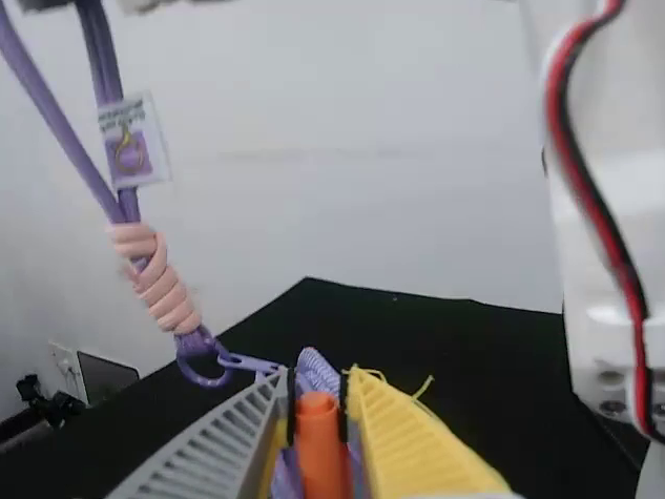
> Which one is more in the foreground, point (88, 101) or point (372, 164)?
Point (372, 164)
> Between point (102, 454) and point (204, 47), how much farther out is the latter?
44.4 centimeters
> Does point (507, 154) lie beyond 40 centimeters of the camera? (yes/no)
Yes
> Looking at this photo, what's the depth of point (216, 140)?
96.5 centimeters
